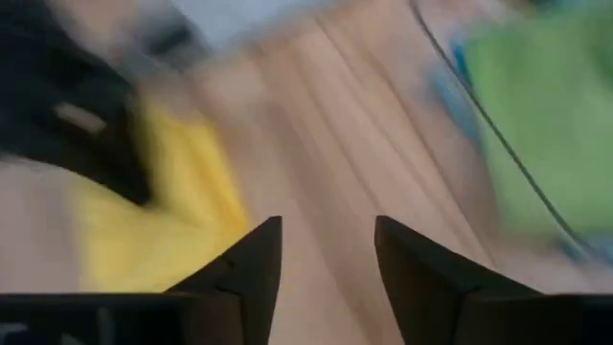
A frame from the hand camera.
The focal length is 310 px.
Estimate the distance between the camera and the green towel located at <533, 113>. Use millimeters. Its depth is about 194 millimetres.
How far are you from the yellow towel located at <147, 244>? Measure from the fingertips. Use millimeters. 170 millimetres away.
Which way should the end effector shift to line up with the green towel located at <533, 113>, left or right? I'm going with right.
